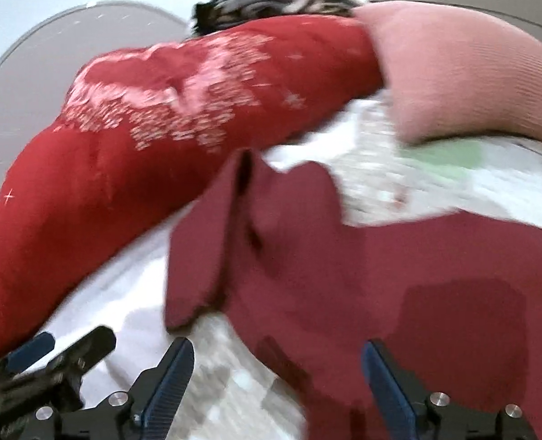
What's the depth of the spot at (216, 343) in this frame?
It's 17.7 cm away.
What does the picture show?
A crumpled maroon cloth lies on a pale patterned cover in front of a red cushion and a pink one, with black gripper parts at the bottom edge.
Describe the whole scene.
A maroon cloth, partly bunched up and partly spread out, lies on a pale patterned cover. Behind it are a red cushion with a light floral pattern and a plain pinkish cushion, with a dark object at the top. Black gripper parts with screws show along the bottom edge.
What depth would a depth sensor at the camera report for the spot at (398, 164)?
Roughly 26.4 cm from the viewpoint.
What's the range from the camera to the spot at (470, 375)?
Its depth is about 10.2 cm.
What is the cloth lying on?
It is lying on a pale, patterned cover that looks like bedding.
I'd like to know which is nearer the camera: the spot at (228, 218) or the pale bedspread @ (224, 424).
That's the pale bedspread @ (224, 424).
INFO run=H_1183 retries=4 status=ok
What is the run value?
H_1183
